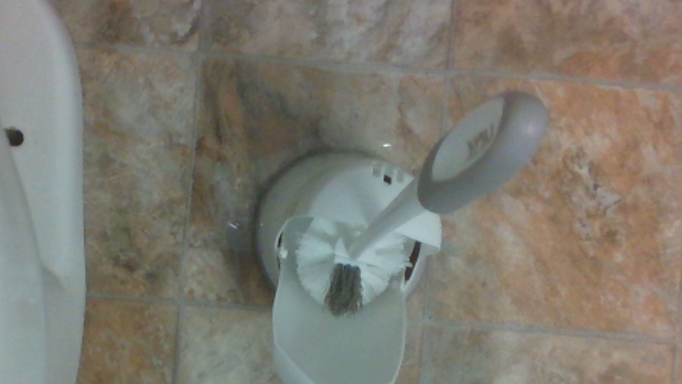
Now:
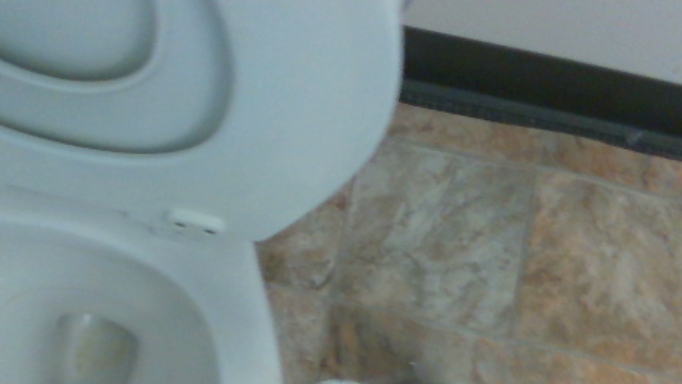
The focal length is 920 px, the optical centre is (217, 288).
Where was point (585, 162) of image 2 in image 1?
out of view
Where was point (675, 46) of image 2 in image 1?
out of view
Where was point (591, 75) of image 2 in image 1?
out of view
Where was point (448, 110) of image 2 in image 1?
out of view
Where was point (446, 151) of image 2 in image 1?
out of view
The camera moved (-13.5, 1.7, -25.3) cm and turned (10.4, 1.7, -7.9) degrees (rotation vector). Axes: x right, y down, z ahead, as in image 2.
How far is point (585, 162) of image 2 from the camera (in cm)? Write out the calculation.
Same point in image 1: out of view, so can't triangulate
Estimated depth: about 103.5 cm
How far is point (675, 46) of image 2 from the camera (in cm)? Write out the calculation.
Same point in image 1: out of view, so can't triangulate
Estimated depth: about 99.4 cm
